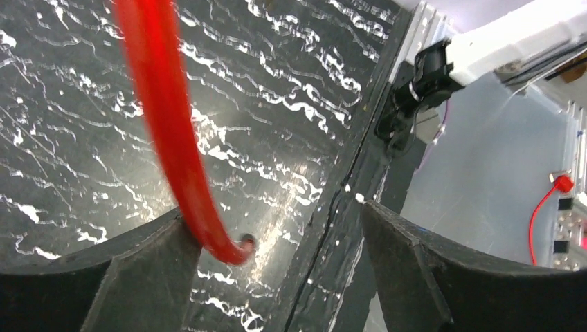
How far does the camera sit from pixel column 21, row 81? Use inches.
16.1 inches
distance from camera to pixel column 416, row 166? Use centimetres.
58.8 centimetres
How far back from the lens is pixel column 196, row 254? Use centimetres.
13.6 centimetres
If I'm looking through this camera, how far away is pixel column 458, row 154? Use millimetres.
631 millimetres
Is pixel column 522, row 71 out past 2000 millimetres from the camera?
no
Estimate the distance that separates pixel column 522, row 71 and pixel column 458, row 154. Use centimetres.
31.4 centimetres
